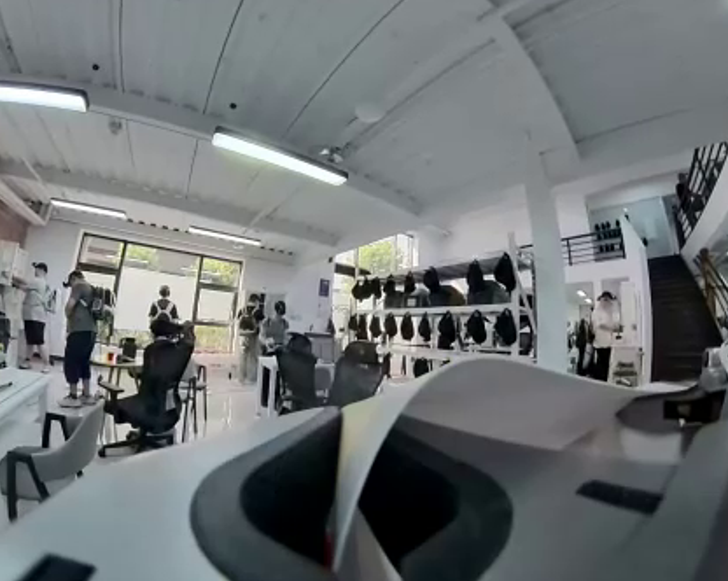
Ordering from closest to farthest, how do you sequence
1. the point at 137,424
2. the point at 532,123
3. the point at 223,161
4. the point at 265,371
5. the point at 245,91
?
the point at 137,424 < the point at 245,91 < the point at 532,123 < the point at 223,161 < the point at 265,371

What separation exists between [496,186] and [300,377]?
263.6 cm

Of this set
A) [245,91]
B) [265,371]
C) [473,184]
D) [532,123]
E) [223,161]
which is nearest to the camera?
[245,91]

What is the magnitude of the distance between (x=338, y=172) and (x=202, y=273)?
11.111 ft

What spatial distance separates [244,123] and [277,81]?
0.579 m

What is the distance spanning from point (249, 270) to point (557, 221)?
180.02 inches

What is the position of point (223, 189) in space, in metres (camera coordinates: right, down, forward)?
(-1.814, -1.312, 3.003)

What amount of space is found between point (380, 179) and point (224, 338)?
144.56 inches

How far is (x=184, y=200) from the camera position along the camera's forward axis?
10.274 ft

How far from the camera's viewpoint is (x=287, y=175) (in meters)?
2.753

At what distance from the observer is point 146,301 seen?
3.525 m

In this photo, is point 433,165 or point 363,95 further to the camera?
point 433,165

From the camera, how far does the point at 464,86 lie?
5.046ft

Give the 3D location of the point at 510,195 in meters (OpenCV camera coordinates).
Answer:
(1.576, -1.001, 2.575)

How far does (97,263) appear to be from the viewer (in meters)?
3.071

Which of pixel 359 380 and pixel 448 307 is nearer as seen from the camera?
pixel 359 380

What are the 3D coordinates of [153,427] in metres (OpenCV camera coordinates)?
(-1.465, 1.001, 1.423)

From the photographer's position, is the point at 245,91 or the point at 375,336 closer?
the point at 245,91

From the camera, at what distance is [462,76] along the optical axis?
4.742 ft

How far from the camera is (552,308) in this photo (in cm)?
204.0

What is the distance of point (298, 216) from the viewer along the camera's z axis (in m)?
3.852

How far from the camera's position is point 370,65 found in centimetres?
141.0

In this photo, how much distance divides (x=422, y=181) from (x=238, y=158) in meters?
2.020
